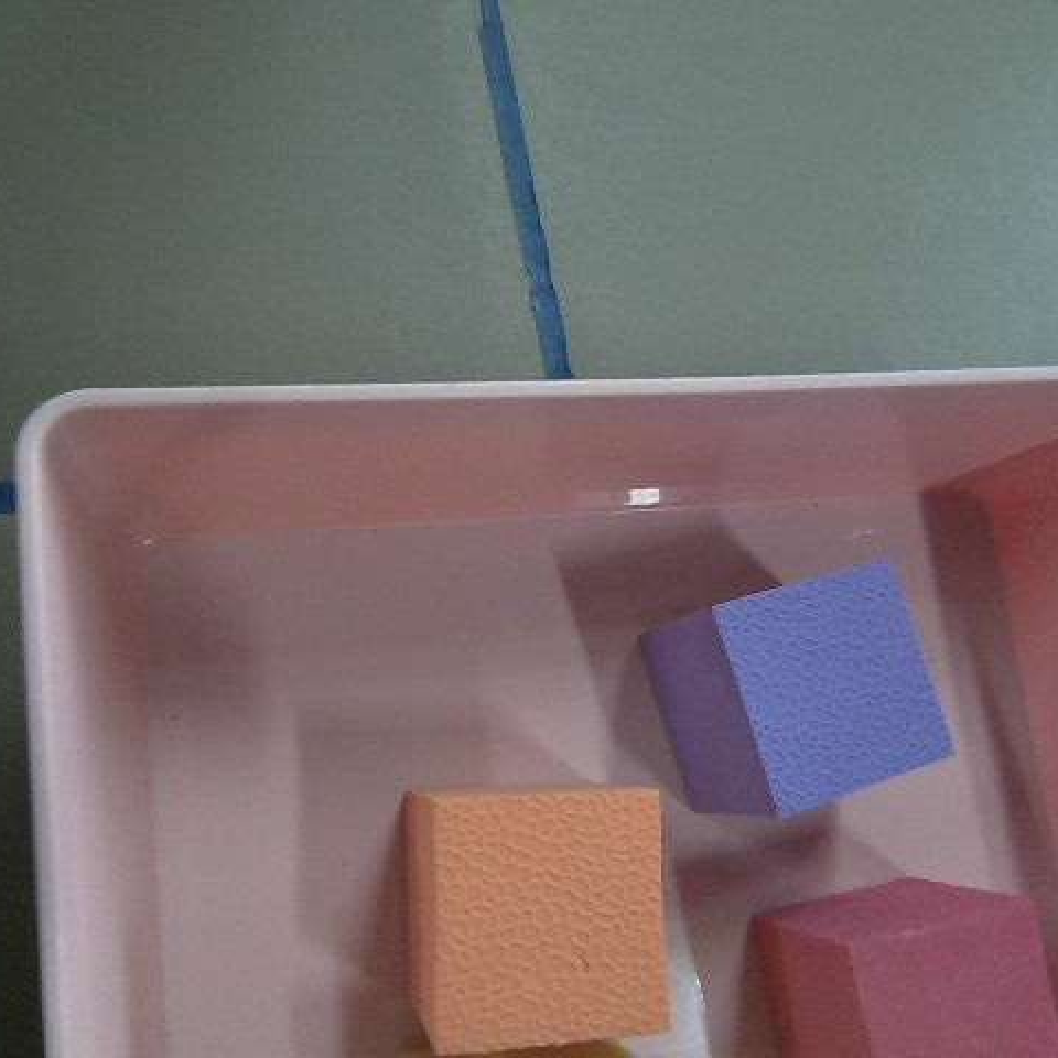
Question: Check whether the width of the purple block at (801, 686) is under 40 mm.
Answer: Nope.

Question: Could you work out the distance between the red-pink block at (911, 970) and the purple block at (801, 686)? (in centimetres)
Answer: Approx. 8.1 cm.

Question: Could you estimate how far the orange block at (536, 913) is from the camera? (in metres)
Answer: Approx. 0.260 m.

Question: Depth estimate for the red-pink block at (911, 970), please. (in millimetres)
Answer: Approx. 278 mm.

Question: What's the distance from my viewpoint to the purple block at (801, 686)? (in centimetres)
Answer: Approx. 28.8 cm.

